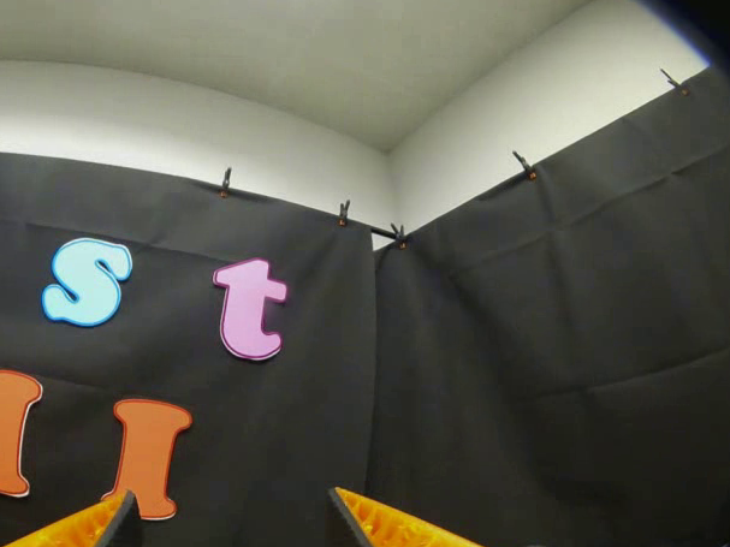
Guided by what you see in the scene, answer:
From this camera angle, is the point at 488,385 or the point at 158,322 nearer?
the point at 158,322

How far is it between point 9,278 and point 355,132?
2.299m

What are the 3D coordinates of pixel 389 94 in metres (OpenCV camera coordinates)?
(0.236, -1.202, 2.099)

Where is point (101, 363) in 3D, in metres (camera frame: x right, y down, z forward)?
(-0.474, 0.183, 0.566)

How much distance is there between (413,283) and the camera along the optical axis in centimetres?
108.9

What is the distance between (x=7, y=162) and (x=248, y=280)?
0.745m

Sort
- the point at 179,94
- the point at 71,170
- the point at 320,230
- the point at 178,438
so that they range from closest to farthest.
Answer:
the point at 178,438, the point at 71,170, the point at 320,230, the point at 179,94

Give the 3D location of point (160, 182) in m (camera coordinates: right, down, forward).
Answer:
(-0.496, -0.282, 0.862)

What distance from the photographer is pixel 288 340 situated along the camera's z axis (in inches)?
34.07

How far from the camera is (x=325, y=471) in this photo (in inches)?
30.18

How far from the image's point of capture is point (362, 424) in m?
0.877

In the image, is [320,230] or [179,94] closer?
[320,230]

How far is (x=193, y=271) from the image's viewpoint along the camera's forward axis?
0.775m

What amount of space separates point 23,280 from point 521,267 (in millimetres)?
1059

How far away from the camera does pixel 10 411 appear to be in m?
0.419

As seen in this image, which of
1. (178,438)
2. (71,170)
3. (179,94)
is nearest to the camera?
(178,438)

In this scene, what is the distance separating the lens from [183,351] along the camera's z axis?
0.691 metres

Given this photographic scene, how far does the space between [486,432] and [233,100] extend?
7.622ft

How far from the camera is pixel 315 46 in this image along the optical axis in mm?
1766

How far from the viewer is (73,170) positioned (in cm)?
73.6

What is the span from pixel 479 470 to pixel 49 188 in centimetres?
120.8

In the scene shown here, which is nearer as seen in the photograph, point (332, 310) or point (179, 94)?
point (332, 310)

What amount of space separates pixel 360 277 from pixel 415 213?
111.0 centimetres
